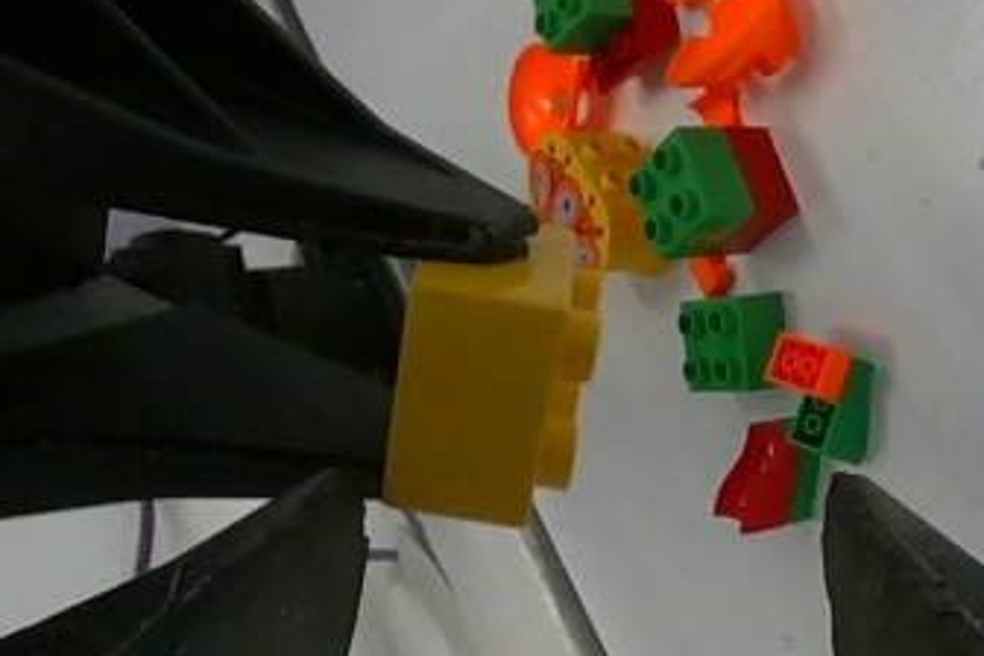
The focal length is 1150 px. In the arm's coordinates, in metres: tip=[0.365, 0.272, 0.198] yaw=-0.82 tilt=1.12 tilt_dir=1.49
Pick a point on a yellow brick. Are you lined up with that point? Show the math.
Yellow brick: pixel (487, 390)
Where the gripper would land, going straight down: (591, 494)
Gap right in the picture ≈ -0.003 m
Gap up in the picture ≈ 0.015 m
Picture right, in the arm's axes = (cos(yaw), sin(yaw)) = (cos(-0.82), sin(-0.82)) = (0.682, -0.731)
Picture up, in the arm's axes = (-sin(yaw), cos(yaw)) = (0.731, 0.682)
Move = gap right * picture right + gap up * picture up = -0.003 * (0.682, -0.731) + 0.015 * (0.731, 0.682) = (0.009, 0.012) m
Goal = tip + move = (0.365, 0.272) + (0.009, 0.012) = (0.374, 0.284) m
Length of the move = sqrt(0.009^2 + 0.012^2) = 0.015 m
Lined up (within 0.02 m)? 0.015 < 0.02, so yes
